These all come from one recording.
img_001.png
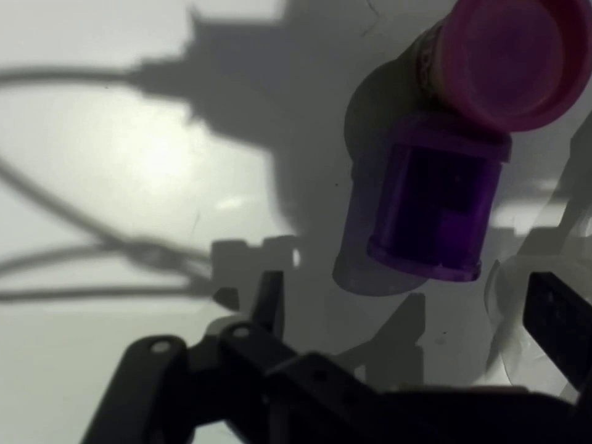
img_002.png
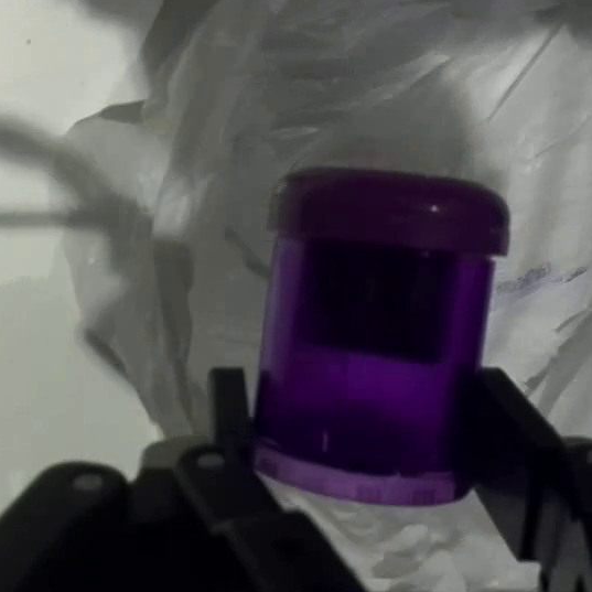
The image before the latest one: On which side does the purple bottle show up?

right

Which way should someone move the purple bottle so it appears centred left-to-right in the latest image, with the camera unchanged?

left

